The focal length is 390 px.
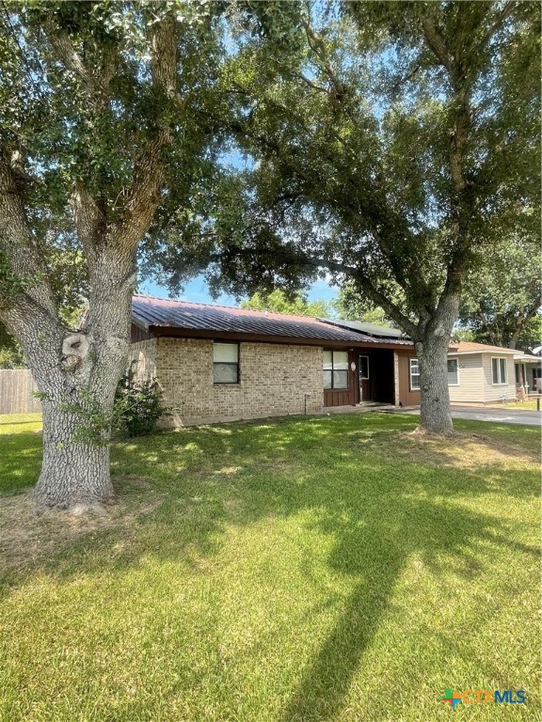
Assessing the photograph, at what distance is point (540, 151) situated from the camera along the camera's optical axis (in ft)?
21.1

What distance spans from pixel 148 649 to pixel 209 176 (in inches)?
204

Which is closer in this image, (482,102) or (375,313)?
(482,102)

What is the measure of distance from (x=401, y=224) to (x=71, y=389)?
6592 millimetres

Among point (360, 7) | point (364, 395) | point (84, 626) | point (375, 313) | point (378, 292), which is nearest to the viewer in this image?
point (84, 626)

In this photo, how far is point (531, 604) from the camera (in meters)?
2.76

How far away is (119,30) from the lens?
135 inches

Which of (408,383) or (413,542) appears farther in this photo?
(408,383)

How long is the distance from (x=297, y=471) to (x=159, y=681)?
4.17 meters

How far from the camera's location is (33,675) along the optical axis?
84.1 inches

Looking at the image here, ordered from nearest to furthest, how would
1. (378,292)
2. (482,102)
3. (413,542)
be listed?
(413,542) < (482,102) < (378,292)

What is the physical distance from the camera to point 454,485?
5.32 metres

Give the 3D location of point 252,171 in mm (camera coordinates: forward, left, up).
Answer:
(8781, 414, 4276)

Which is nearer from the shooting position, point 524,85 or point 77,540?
point 77,540

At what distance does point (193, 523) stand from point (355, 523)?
170 cm

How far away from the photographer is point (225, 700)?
6.54 feet

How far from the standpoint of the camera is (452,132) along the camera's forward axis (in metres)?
7.26

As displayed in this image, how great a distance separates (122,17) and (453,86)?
6481 mm

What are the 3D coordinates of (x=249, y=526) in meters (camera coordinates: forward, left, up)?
(4.05, 0.22, -1.73)

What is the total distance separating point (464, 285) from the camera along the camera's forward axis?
333 inches

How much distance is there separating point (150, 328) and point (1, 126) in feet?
17.8

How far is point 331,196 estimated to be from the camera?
25.7 feet

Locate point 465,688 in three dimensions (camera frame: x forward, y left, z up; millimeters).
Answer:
(2066, -1031, -1740)
